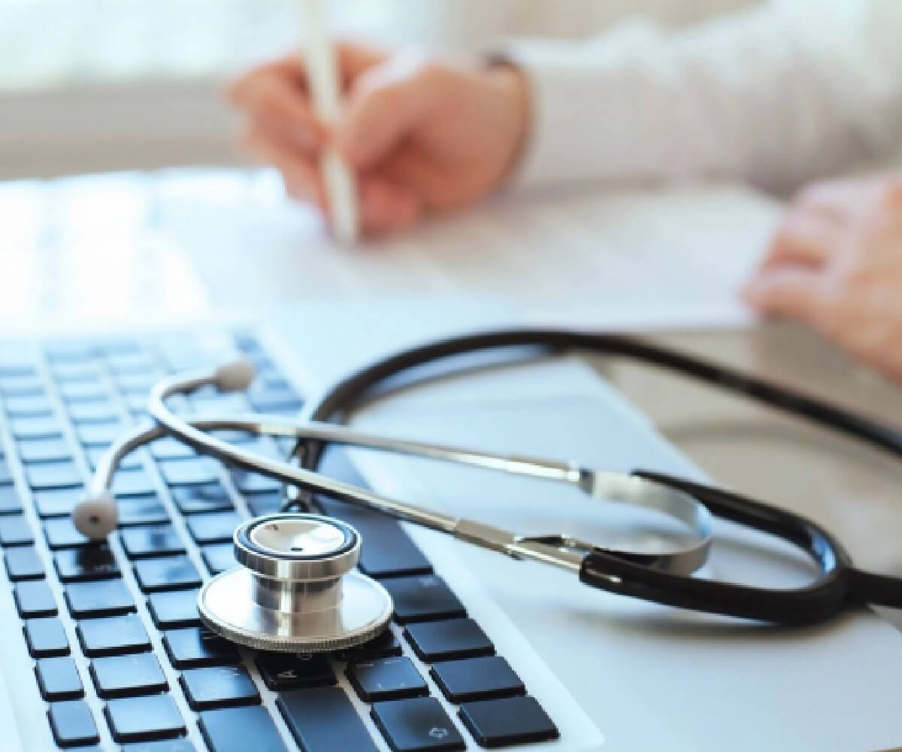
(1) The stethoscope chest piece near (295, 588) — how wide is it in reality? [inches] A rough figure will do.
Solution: 2 in
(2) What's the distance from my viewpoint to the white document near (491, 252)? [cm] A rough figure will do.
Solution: 86 cm
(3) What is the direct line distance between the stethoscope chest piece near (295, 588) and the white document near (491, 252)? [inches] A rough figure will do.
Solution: 15 in
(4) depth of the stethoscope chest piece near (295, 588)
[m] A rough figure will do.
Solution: 0.50 m
